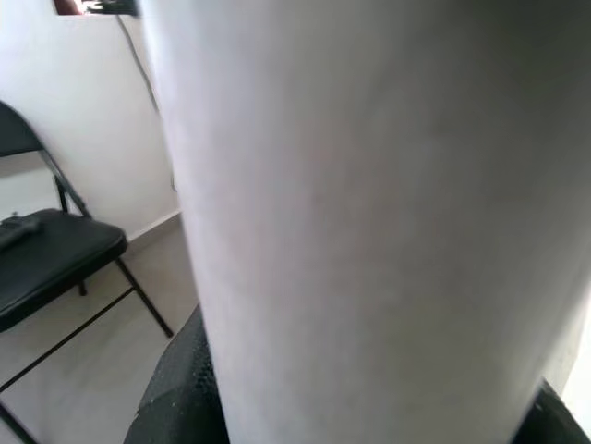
Between the spot at (290, 77) and the leg @ (370, 230), the distance is 2cm.
Between the spot at (84, 263) and the spot at (460, 279), the distance is 89cm.
Between the spot at (376, 115) and the spot at (283, 412), the distance is 4cm.
Between the spot at (404, 178) and the spot at (37, 236), the distance is 102cm.
Of the spot at (283, 412) and the spot at (84, 263), the one sitting further away is the spot at (84, 263).
Comparing how far the spot at (404, 178) and the spot at (37, 236) are from the camera, the farther is the spot at (37, 236).
The spot at (460, 279) is at a depth of 5cm.
